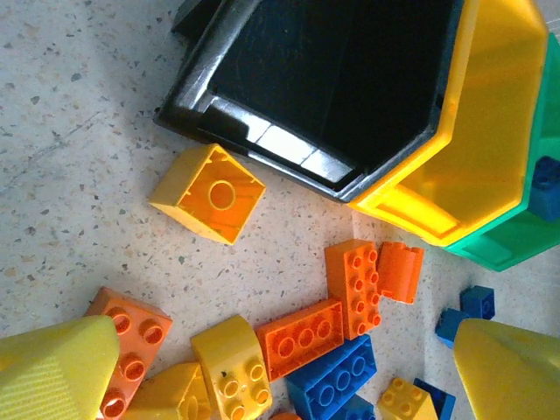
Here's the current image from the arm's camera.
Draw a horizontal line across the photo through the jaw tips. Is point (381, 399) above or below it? Below.
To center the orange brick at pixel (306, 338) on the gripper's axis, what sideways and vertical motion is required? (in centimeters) 1.5 cm right; 10.4 cm down.
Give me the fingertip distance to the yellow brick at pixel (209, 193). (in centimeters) 7.2 cm.
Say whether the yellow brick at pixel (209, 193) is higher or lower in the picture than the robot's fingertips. Higher.
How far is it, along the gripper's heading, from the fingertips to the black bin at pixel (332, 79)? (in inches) 7.0 in.
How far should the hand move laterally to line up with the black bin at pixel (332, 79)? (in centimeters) 3.1 cm right.
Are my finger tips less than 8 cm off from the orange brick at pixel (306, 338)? No.
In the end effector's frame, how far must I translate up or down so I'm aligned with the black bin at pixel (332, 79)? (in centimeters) 4.7 cm up.
